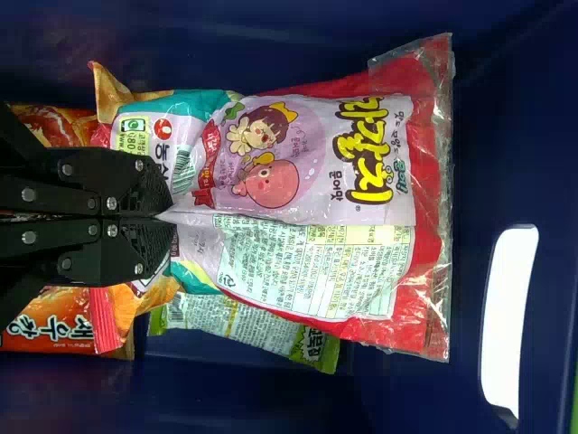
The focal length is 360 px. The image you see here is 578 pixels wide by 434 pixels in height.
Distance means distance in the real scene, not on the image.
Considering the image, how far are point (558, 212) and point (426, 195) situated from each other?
0.055 m

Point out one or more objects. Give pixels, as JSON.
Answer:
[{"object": "green packet", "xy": [245, 327]}, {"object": "orange packet", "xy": [50, 318]}]

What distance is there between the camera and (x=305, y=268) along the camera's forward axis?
0.515 feet

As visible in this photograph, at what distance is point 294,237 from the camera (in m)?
0.153

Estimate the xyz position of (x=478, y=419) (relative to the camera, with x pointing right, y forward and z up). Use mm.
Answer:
(94, 179, -104)

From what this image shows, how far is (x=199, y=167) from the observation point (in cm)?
17.0

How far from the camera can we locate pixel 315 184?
0.505 feet

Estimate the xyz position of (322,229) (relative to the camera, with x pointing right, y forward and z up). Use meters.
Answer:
(0.013, 0.153, -0.006)

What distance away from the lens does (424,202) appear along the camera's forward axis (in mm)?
162

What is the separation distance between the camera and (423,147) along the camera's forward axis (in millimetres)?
165

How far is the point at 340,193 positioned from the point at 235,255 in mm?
54

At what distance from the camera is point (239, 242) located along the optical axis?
157 millimetres

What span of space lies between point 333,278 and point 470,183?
105 millimetres

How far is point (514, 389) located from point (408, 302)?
0.201 ft

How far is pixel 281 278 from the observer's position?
160 millimetres
